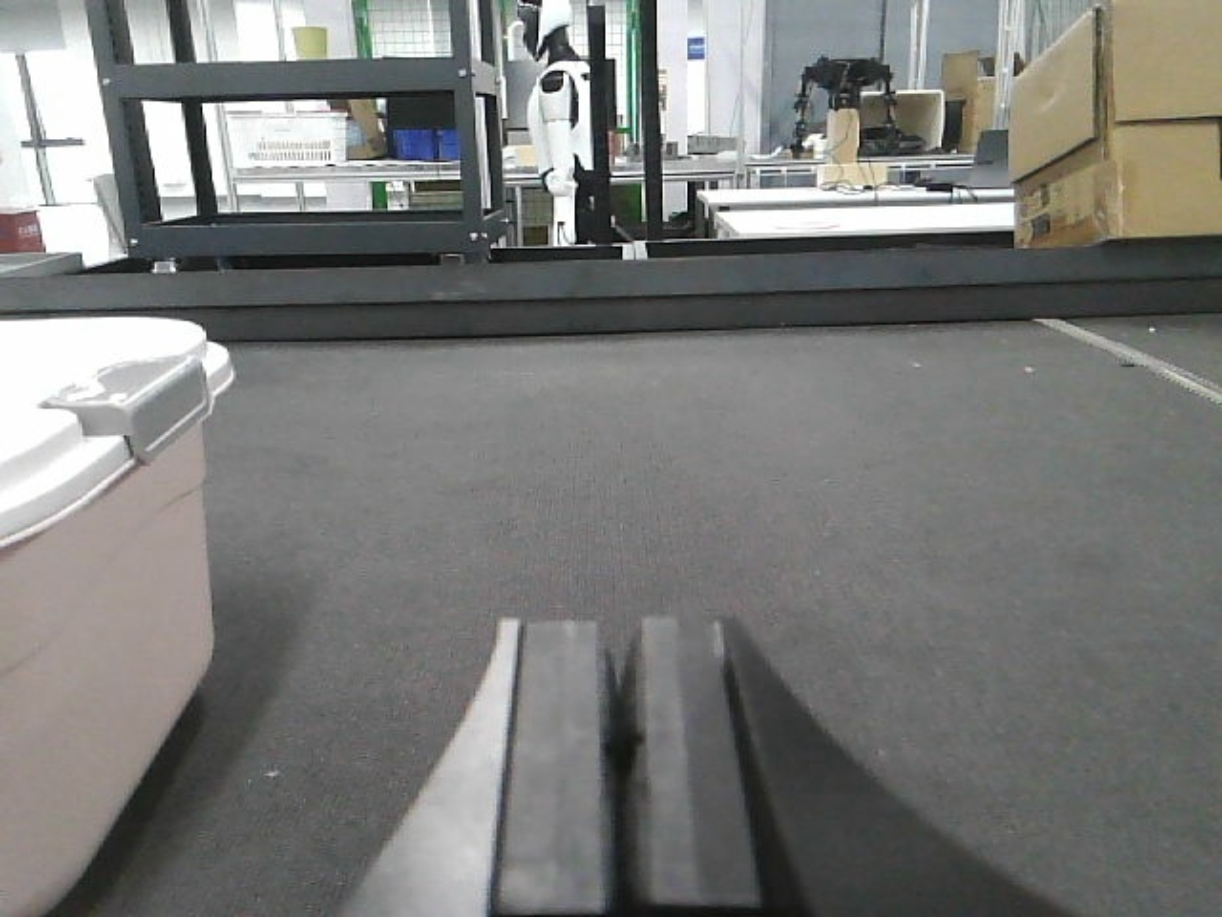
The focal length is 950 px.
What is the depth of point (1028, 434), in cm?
67.8
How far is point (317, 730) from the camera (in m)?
0.377
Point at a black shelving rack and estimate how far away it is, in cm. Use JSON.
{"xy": [128, 81], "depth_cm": 164.4}
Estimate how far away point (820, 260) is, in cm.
105.6
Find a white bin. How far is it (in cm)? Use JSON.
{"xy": [104, 553], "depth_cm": 29.5}
